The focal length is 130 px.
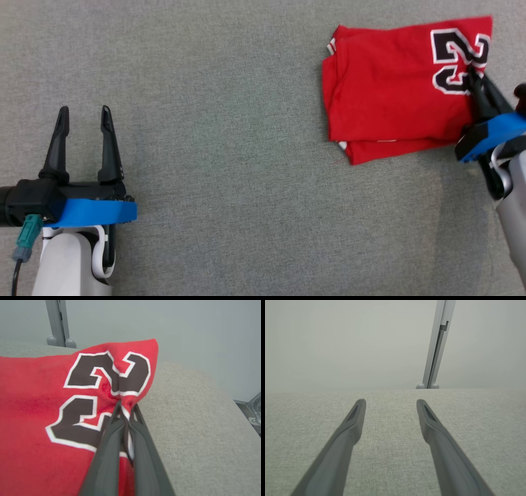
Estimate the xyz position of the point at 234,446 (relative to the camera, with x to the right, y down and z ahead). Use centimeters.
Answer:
(13.1, 6.1, 16.5)

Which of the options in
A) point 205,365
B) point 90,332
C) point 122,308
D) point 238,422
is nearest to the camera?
point 238,422

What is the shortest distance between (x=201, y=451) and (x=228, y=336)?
519mm

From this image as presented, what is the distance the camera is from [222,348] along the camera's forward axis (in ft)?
1.684

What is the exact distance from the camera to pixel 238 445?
16.8 centimetres

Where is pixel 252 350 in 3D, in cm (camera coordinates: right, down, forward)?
(47.2, -18.6, 50.0)

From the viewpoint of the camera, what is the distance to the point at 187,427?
16.9cm

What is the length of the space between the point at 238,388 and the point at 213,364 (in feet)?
0.653

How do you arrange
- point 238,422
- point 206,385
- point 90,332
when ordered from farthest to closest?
1. point 90,332
2. point 206,385
3. point 238,422

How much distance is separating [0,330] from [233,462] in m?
0.749

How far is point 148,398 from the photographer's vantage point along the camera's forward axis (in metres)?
0.189

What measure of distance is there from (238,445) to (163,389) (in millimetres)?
123

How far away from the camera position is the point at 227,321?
17.53 inches

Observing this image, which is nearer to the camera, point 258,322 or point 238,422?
point 238,422

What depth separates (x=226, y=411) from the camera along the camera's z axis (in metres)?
0.211

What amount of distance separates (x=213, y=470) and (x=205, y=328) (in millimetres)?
498

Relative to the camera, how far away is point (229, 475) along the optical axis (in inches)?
5.41

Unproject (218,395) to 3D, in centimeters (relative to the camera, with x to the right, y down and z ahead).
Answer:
(15.9, -0.5, 24.1)

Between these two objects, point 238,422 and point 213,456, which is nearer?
point 213,456

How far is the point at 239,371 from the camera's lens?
1.863 feet

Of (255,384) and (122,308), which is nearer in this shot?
(122,308)

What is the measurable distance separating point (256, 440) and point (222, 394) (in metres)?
0.093

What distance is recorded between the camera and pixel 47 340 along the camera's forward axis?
489 mm
